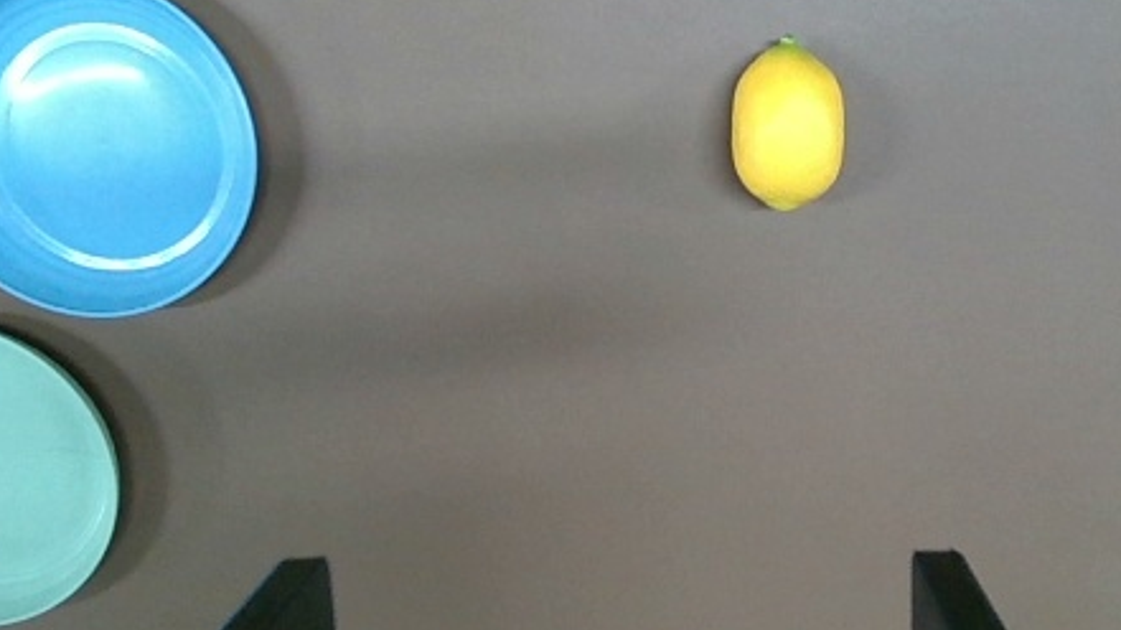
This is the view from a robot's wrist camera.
Query: Pick the larger one by real-world size: the lemon or the blue plate located at <77, 115>.
Result: the blue plate
Query: Relative to the lemon, which way is the blue plate located at <77, 115> in the photo: right or left?
Result: left
